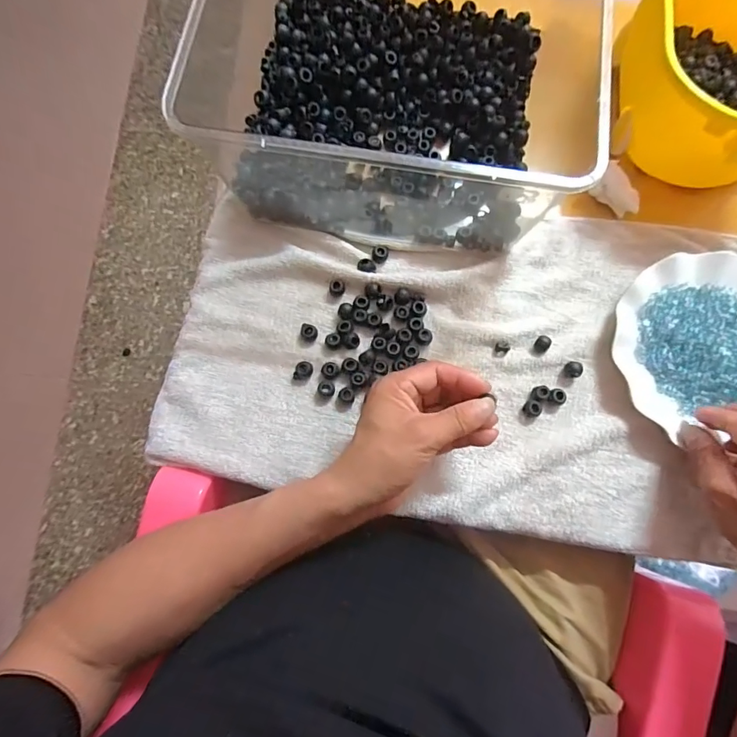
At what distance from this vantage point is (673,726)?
34.6 cm

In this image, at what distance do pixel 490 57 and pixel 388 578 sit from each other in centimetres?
51.8

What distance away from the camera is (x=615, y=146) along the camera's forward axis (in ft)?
1.514

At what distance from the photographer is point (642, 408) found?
382 mm

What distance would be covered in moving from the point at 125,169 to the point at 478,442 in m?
1.091

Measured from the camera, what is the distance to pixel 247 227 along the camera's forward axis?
44.3 cm

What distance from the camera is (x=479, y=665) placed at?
0.362 meters

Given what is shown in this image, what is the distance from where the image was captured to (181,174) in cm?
104.5

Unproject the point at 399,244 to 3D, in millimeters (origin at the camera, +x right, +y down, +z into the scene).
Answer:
(30, -119, 432)

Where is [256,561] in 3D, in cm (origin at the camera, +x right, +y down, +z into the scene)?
(-7.7, 13.4, 30.0)

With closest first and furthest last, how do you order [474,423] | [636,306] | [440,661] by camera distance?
[474,423], [440,661], [636,306]

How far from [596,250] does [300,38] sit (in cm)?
35.7

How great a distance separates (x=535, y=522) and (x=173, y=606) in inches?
11.28

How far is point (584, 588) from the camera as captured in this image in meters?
0.398

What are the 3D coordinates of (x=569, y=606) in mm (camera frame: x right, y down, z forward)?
(180, 214, 386)

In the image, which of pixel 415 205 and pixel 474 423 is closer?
pixel 474 423

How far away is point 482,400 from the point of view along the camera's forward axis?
32.2 cm

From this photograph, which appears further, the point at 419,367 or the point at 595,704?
the point at 595,704

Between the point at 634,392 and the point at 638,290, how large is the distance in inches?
3.77

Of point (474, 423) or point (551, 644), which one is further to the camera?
point (551, 644)

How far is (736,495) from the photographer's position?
31.5 cm

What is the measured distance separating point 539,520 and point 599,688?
6.29 inches

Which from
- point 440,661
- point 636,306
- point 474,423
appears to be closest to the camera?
point 474,423
